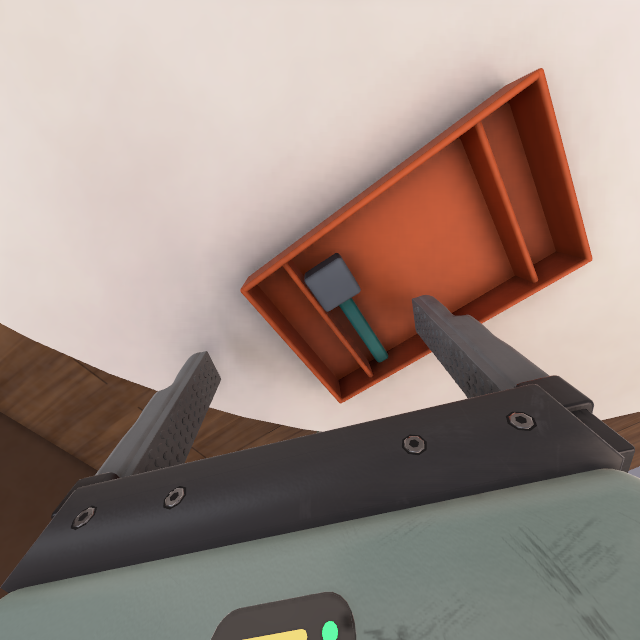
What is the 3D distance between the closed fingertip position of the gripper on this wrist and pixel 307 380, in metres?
0.046

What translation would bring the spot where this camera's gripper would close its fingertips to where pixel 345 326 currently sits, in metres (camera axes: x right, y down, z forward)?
(0.020, -0.007, 0.016)

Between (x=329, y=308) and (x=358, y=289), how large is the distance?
1.8cm

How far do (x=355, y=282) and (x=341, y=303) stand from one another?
0.013 meters

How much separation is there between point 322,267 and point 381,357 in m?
0.067

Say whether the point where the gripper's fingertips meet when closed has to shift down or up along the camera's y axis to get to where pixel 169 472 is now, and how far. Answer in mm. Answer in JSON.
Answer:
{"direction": "down", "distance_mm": 24}

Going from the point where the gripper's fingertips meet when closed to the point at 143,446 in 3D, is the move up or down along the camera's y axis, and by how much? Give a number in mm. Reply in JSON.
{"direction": "down", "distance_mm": 32}

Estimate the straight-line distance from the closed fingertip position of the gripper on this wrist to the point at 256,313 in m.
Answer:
0.038

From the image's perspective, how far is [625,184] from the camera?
144 millimetres

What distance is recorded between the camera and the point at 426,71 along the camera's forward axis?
121 mm

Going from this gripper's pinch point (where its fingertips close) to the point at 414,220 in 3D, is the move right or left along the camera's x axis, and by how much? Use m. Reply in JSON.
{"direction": "right", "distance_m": 0.053}

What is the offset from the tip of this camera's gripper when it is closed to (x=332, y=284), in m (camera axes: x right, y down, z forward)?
(0.011, -0.029, -0.011)

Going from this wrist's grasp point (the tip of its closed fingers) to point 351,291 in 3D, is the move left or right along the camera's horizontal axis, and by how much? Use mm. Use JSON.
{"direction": "right", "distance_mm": 21}

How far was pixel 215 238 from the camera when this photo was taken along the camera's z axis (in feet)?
0.478

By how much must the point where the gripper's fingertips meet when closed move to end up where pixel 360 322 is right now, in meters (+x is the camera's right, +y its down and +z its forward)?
(0.027, -0.010, 0.006)

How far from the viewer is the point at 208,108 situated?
0.122 m

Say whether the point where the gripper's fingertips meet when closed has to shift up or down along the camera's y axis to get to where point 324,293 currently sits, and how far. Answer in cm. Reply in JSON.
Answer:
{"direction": "up", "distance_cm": 2.5}

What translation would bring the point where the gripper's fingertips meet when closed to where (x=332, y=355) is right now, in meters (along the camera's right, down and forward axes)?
(0.012, 0.011, 0.024)

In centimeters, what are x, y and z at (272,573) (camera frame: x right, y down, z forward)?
(-0.7, 3.8, 4.2)

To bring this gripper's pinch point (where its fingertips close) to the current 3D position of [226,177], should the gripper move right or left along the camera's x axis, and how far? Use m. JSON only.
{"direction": "left", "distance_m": 0.040}
